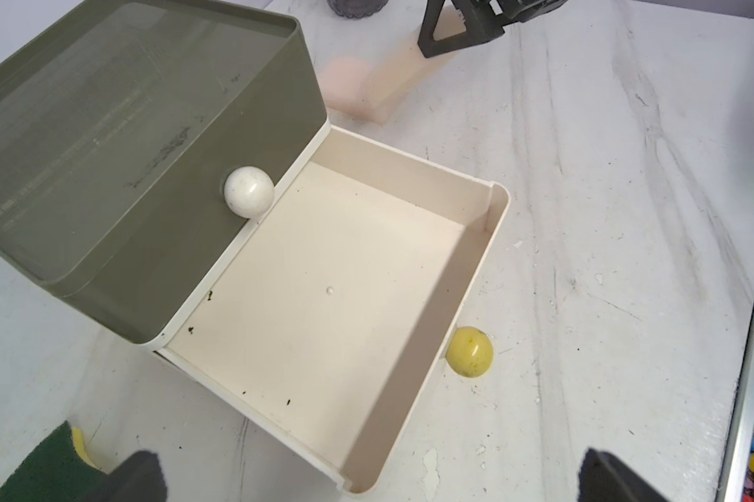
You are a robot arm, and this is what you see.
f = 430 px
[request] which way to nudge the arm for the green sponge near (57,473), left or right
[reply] left
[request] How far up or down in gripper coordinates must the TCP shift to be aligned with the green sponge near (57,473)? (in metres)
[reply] 0.228 metres down
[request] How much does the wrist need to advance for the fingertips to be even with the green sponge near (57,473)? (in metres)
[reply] about 0.162 metres
